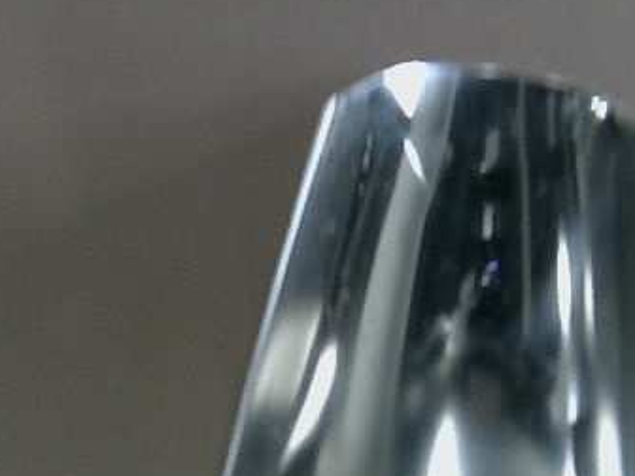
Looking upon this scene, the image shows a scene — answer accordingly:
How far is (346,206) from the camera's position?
0.539 ft

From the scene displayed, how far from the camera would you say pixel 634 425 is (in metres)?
0.17

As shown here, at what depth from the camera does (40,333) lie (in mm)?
180

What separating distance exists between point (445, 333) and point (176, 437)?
0.06 metres

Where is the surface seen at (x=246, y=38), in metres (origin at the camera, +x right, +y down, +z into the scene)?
(-0.014, -0.038, 0.172)

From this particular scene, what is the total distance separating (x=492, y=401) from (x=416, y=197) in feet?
0.14

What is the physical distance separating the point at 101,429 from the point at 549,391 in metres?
0.09

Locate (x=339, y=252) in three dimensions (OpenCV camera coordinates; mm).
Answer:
(4, 3, 165)

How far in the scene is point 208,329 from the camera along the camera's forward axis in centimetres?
18.2

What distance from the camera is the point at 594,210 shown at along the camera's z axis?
16.6 cm

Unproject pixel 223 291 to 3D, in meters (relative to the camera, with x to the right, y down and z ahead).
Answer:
(-0.019, 0.011, 0.181)

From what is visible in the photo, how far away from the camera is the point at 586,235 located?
0.17 m

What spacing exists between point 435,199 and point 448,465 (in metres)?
0.05

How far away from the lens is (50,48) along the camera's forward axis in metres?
0.17

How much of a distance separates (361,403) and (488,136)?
55 mm

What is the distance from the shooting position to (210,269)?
180 mm

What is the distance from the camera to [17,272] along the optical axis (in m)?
0.18

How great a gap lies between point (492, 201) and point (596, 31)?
0.04 metres
